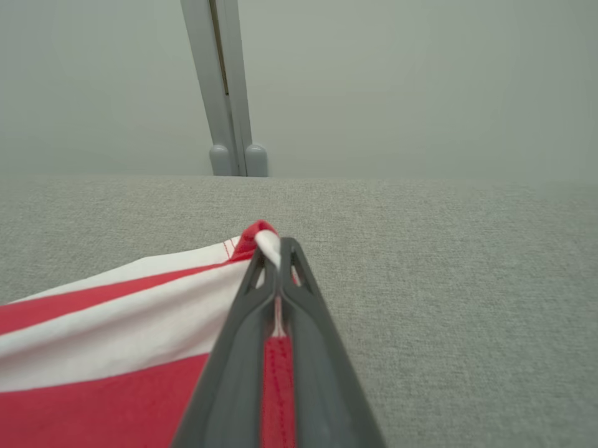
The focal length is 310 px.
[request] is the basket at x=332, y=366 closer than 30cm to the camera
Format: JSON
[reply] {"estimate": null}
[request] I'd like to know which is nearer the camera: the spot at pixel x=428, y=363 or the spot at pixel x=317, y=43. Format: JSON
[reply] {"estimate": "spot at pixel x=428, y=363"}
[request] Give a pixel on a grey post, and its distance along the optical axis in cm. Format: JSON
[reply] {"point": [228, 124], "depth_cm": 53.2}
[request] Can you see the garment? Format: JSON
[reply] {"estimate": true}
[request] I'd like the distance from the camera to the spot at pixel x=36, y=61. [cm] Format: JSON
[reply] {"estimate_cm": 45.8}
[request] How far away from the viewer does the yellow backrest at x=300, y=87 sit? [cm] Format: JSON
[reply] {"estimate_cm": null}
